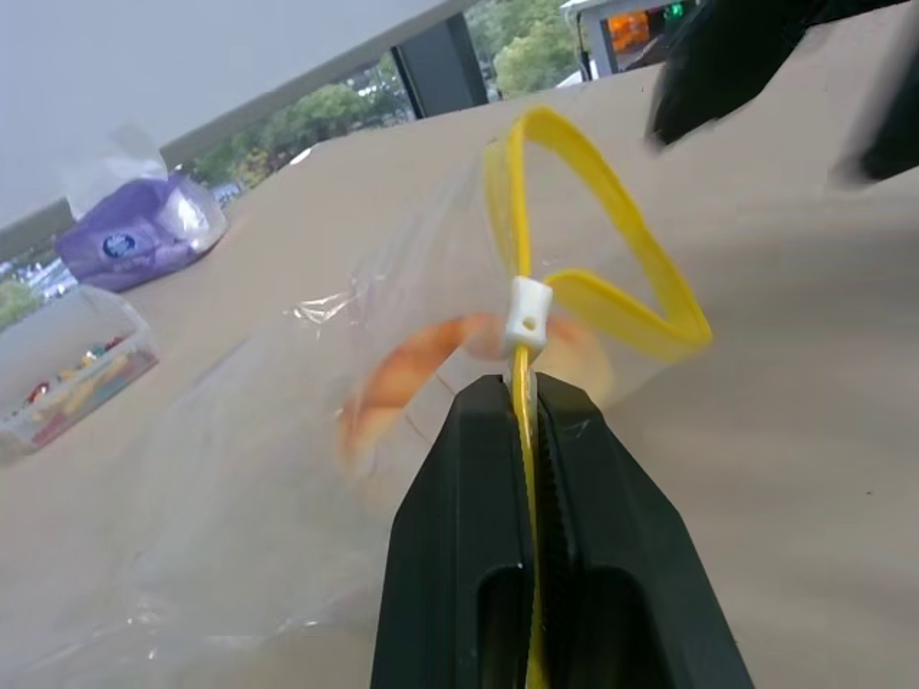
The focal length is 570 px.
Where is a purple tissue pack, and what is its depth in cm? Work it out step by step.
Position in the image: (151, 228)
Opposite edges: (76, 278), (206, 191)
Size in the image = √((206 - 76)² + (278 - 191)²) = 156 px
Actual size ≈ 13.8 cm
Distance from the camera = focal length × actual size / size in the image = 570 × 13.8 / 156 = 50.4 cm
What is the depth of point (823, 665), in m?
0.116
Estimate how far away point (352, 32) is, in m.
0.886
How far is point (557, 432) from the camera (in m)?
0.074
